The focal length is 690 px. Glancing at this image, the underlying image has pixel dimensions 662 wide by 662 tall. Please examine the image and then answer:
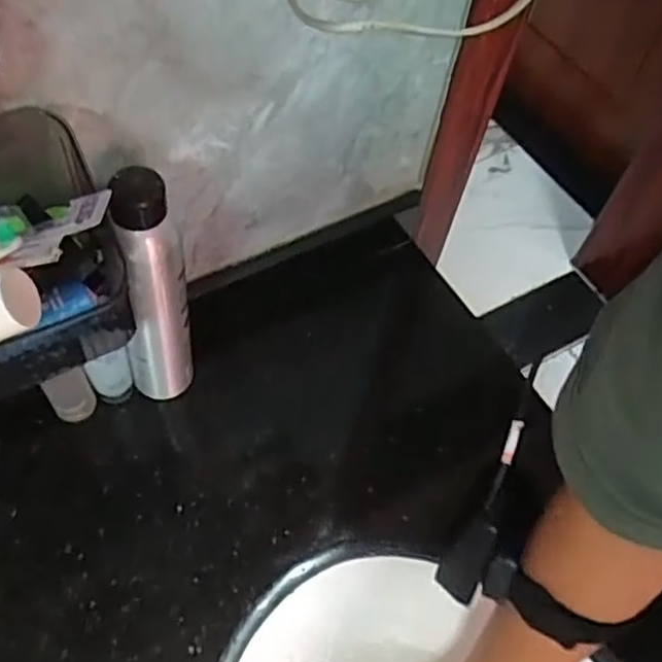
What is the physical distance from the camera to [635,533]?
0.41 meters

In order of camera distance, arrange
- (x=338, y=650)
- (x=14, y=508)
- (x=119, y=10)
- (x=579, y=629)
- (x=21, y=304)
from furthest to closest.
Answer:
1. (x=338, y=650)
2. (x=14, y=508)
3. (x=579, y=629)
4. (x=119, y=10)
5. (x=21, y=304)

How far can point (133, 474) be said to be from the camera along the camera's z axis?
0.56m

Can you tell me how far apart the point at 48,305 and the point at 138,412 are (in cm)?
23.7

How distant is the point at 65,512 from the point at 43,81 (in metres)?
0.33

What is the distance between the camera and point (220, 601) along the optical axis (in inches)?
20.48

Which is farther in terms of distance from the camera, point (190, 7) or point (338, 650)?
point (338, 650)

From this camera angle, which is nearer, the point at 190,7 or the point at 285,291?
the point at 190,7

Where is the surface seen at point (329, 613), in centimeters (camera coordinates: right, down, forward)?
(-0.4, 23.9, 60.2)

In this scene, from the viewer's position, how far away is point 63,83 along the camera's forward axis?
1.240 feet

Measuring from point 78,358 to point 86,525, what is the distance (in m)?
0.20

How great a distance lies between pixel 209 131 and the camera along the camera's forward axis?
18.43 inches

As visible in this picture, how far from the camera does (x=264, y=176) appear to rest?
53.7cm

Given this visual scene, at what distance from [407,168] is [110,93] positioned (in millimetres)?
315

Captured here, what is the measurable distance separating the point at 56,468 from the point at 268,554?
186 millimetres

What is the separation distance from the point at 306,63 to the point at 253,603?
394 mm

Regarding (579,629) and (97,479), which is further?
(97,479)

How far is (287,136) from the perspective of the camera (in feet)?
1.70

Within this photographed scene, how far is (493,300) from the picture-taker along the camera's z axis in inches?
75.37

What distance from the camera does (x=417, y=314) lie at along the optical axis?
0.73 meters

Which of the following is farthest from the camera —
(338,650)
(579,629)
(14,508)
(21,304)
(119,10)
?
(338,650)

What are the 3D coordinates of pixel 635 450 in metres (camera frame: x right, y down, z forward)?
(0.156, 0.061, 0.381)

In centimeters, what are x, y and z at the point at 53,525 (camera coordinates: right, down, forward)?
(-21.9, 15.2, 53.1)
